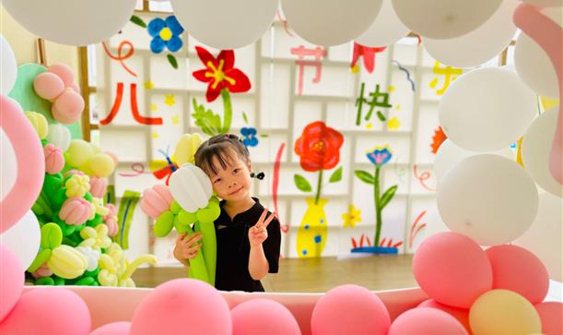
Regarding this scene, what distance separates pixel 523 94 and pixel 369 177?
9.03ft

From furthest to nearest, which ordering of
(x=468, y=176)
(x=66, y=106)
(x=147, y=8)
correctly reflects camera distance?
(x=147, y=8) → (x=66, y=106) → (x=468, y=176)

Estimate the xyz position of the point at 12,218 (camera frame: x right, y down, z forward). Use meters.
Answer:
(-0.45, 0.08, 0.70)

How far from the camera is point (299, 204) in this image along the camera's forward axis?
356 centimetres

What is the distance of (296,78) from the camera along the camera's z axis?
3393 millimetres

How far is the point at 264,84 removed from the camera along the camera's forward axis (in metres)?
3.36

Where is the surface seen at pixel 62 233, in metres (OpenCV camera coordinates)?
(-0.95, 0.29, 1.83)

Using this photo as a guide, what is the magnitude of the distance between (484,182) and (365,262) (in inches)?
112

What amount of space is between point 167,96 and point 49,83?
1.18 m

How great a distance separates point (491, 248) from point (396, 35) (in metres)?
0.55

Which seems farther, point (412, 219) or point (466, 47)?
point (412, 219)

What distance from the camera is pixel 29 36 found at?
224 cm

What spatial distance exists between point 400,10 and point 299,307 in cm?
62

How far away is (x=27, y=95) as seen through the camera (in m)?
2.02

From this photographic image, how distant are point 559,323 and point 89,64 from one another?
3.21 meters

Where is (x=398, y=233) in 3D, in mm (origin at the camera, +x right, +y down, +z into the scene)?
(1028, 574, 3725)

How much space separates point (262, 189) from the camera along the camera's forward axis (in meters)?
3.47

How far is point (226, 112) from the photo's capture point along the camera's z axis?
3318mm

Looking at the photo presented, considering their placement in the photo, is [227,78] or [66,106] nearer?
[66,106]

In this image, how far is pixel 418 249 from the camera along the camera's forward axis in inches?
36.0

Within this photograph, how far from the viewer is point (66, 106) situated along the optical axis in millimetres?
2154

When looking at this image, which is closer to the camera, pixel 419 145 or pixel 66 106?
pixel 66 106

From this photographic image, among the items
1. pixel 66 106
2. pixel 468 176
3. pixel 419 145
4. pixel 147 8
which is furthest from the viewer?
pixel 419 145
